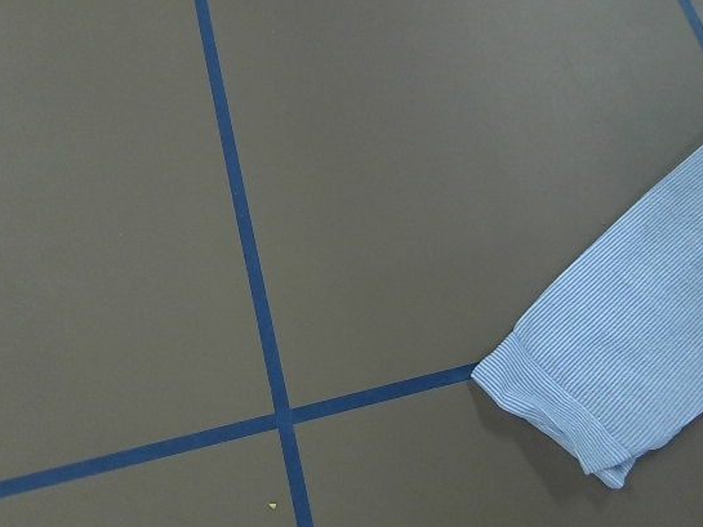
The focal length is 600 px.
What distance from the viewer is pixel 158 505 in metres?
0.384

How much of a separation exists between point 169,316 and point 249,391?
0.076 m

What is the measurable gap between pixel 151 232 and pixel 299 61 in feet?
0.581

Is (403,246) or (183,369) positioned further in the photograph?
(403,246)

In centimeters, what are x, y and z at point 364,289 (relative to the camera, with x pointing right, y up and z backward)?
(0.9, -1.8, -42.6)

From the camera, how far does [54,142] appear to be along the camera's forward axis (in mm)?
449

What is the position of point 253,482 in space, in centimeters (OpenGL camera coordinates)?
(-6.3, -14.0, -38.9)

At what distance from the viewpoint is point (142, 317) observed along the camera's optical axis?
416mm

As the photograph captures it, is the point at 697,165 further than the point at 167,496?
Yes

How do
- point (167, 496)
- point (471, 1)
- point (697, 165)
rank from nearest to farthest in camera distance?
1. point (167, 496)
2. point (697, 165)
3. point (471, 1)

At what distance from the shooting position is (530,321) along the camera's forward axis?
0.417 meters

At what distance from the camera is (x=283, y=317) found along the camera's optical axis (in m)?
0.419

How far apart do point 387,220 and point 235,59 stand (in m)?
0.179

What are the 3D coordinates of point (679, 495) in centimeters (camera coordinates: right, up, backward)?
(21.6, -15.3, -39.3)

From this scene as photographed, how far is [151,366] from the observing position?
407 mm

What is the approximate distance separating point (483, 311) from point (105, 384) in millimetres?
261

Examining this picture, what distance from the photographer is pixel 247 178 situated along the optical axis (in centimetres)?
44.6

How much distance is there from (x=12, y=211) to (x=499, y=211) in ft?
1.160

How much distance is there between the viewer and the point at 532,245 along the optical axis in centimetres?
43.8

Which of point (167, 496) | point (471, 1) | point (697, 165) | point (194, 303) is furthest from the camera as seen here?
point (471, 1)

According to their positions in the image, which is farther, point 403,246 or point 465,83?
point 465,83

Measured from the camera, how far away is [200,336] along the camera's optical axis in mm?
413

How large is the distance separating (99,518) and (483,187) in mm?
342
